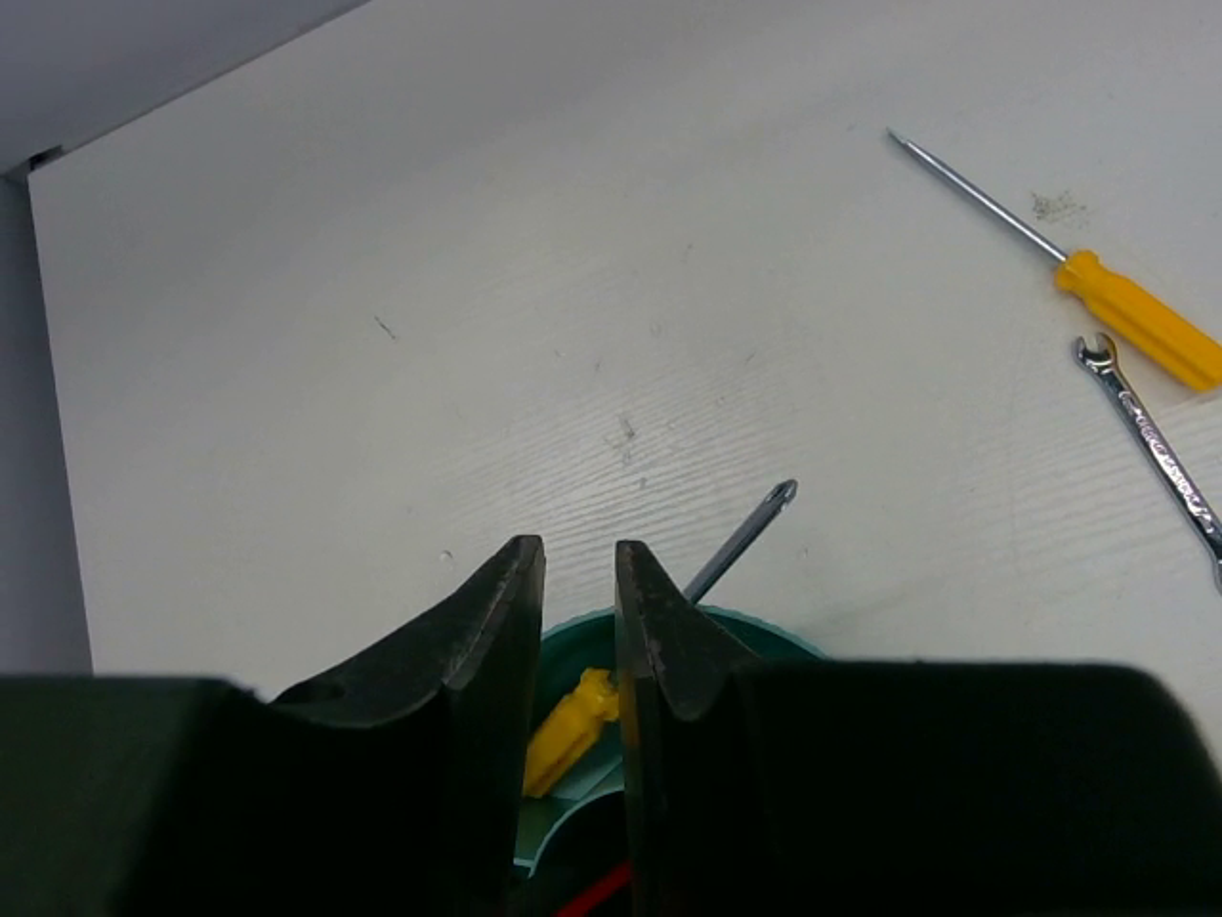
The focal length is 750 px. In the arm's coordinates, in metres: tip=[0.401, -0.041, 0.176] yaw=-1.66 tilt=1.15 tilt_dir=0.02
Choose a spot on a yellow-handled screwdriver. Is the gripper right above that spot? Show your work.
Yellow-handled screwdriver: pixel (1169, 339)
Spot straight below the gripper: (678, 609)
Gap right in the image ≈ 0.180 m
Gap up in the image ≈ 0.091 m
Image right, in the arm's axes = (cos(yaw), sin(yaw)) = (cos(-1.66), sin(-1.66)) = (-0.089, -0.996)
Image up, in the arm's axes = (-sin(yaw), cos(yaw)) = (0.996, -0.089)
Move = gap right × image right + gap up × image up = 0.180 × (-0.089, -0.996) + 0.091 × (0.996, -0.089) = (0.075, -0.187) m
New position = tip + move = (0.401, -0.041) + (0.075, -0.187) = (0.476, -0.228) m
Distance to move = √(0.075² + (-0.187)²) = 0.201 m
Lined up (within 0.02 m)? 0.201 ≥ 0.02, so no
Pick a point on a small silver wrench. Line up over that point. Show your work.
Small silver wrench: pixel (1096, 362)
Spot straight below the gripper: (678, 609)
Gap right in the image ≈ 0.162 m
Gap up in the image ≈ 0.090 m
Image right, in the arm's axes = (cos(yaw), sin(yaw)) = (cos(-1.66), sin(-1.66)) = (-0.089, -0.996)
Image up, in the arm's axes = (-sin(yaw), cos(yaw)) = (0.996, -0.089)
Move = gap right × image right + gap up × image up = 0.162 × (-0.089, -0.996) + 0.090 × (0.996, -0.089) = (0.075, -0.169) m
New position = tip + move = (0.401, -0.041) + (0.075, -0.169) = (0.476, -0.210) m
Distance to move = √(0.075² + (-0.169)²) = 0.185 m
Lined up already (within 0.02 m)? 0.185 ≥ 0.02, so no
